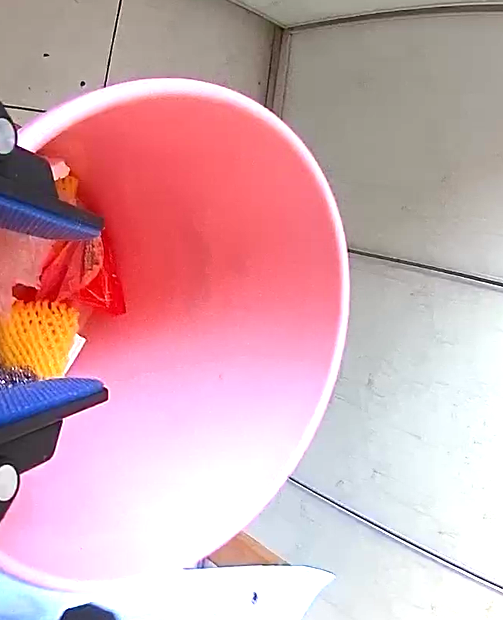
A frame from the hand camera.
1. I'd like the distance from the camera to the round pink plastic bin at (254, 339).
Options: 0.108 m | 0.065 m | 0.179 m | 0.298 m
0.298 m
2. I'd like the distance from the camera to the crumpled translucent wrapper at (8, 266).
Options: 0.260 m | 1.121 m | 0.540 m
0.260 m
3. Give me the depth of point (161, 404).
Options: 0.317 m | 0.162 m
0.317 m
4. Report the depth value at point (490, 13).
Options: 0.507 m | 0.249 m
0.507 m
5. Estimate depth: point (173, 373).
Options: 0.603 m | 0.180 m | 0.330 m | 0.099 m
0.330 m
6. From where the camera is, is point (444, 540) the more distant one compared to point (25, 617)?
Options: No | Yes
Yes
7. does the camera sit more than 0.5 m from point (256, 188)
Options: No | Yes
No
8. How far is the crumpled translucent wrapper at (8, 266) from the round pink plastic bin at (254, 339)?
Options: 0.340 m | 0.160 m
0.160 m
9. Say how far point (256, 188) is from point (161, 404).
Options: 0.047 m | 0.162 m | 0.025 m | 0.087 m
0.162 m
